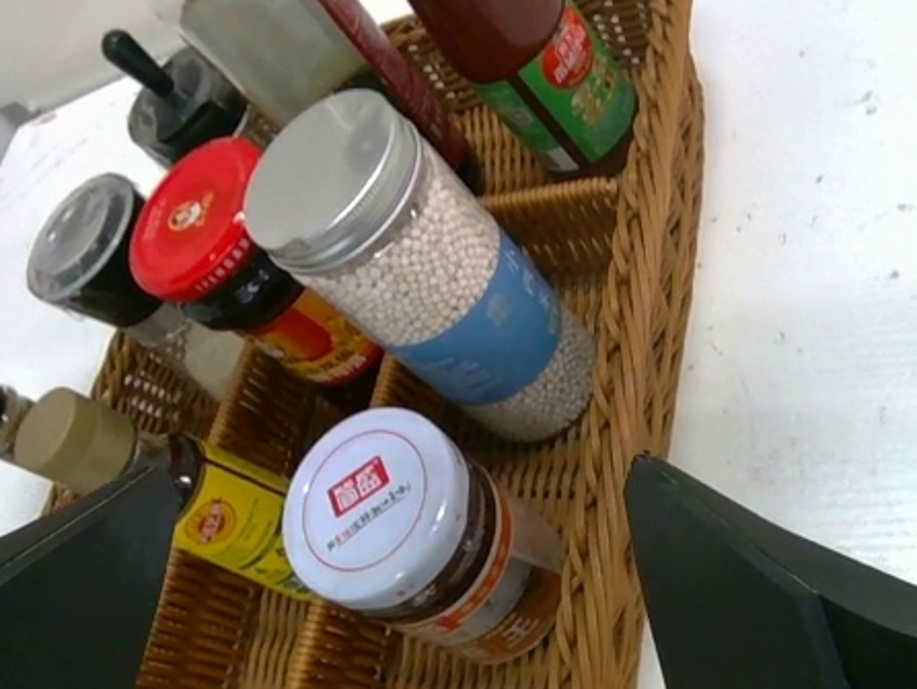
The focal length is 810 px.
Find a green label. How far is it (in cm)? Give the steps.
Pixel: (574, 81)
Opposite edges: (523, 138), (609, 56)
Span in the image = sqrt((609 - 523)^2 + (138 - 56)^2) = 119 px
Actual span: about 4.8 cm
Depth = focal length * actual span / span in the image = 810 * 4.8 / 119 = 32.7 cm
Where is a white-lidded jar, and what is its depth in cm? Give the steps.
Pixel: (406, 533)
Opposite edges: (391, 625), (464, 457)
Span in the image = sqrt((464 - 391)^2 + (625 - 457)^2) = 183 px
Actual span: about 5.5 cm
Depth = focal length * actual span / span in the image = 810 * 5.5 / 183 = 24.3 cm
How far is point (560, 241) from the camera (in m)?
0.339
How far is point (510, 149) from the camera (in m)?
0.413
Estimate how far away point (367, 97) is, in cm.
23.9
